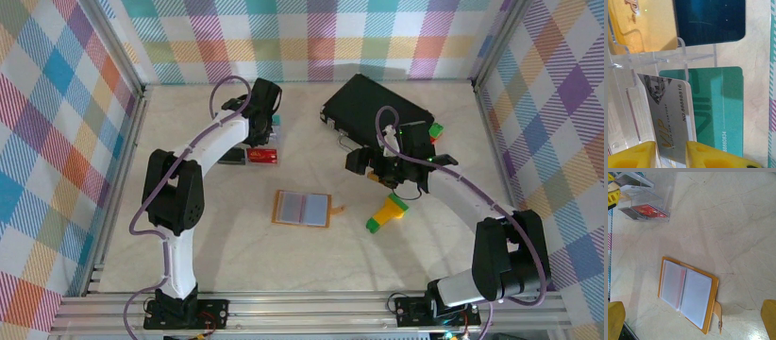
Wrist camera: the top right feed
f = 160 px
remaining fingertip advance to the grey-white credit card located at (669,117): 18mm
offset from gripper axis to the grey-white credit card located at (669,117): left by 0mm / up by 10mm
